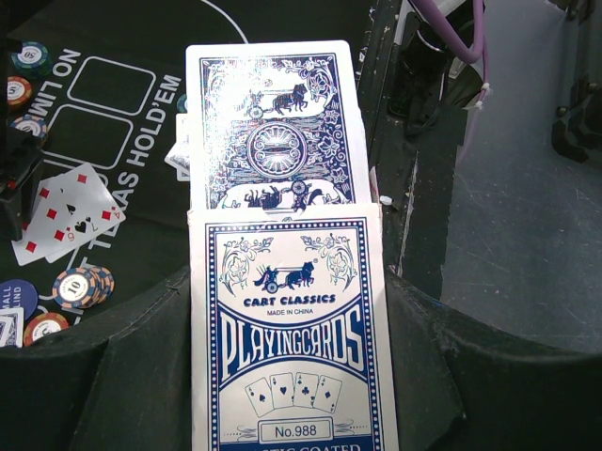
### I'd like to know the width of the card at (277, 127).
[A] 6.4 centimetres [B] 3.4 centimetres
A

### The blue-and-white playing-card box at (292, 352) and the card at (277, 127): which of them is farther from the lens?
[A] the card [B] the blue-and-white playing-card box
A

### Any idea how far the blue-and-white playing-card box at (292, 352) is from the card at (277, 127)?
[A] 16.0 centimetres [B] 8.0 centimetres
B

